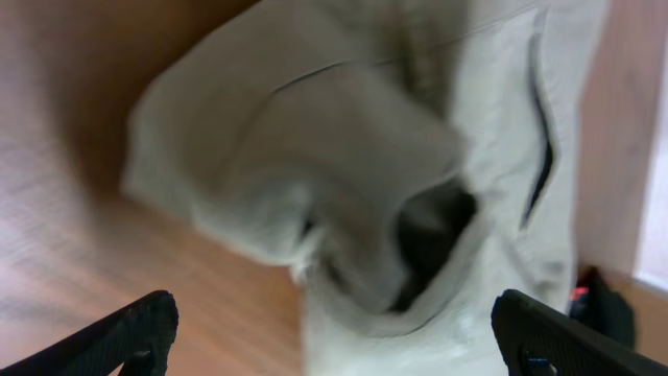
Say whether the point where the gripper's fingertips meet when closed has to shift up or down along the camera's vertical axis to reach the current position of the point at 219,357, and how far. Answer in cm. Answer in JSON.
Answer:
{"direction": "down", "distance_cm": 4.9}

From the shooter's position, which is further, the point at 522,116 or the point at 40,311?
the point at 522,116

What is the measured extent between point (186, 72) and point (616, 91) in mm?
419

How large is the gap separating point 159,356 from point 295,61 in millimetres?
92

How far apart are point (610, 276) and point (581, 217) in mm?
330

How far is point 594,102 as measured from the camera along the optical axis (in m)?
0.32

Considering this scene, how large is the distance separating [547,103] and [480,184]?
81 mm

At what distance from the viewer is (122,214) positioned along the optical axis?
118 millimetres

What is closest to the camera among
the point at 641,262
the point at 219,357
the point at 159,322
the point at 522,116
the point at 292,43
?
the point at 159,322

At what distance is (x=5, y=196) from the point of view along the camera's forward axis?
0.10m

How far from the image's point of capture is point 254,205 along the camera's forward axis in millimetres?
103

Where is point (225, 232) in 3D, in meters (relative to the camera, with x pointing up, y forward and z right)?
(-0.014, 0.107, -0.035)

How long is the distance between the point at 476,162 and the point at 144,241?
0.17 metres

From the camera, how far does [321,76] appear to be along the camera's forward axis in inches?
4.23

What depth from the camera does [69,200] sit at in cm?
10.8

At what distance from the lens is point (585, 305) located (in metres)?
0.49

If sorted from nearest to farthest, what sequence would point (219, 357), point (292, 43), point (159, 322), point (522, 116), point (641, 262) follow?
point (159, 322), point (292, 43), point (219, 357), point (522, 116), point (641, 262)

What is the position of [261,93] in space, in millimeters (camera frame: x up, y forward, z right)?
(29, 102, -23)

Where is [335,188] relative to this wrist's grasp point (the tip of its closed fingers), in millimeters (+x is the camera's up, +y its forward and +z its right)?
(34, 10, 1)

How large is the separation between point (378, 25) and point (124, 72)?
0.10 metres

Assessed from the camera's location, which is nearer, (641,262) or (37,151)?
(37,151)

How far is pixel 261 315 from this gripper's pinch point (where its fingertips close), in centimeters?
9.0

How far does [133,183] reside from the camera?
4.47 inches

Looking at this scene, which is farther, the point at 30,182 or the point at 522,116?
the point at 522,116

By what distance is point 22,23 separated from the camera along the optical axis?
8.9 centimetres

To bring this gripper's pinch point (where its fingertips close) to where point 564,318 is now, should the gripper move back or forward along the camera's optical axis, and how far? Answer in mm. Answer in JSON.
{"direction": "back", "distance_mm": 21}

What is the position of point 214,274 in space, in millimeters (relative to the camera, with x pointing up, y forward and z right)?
(-37, 147, -53)
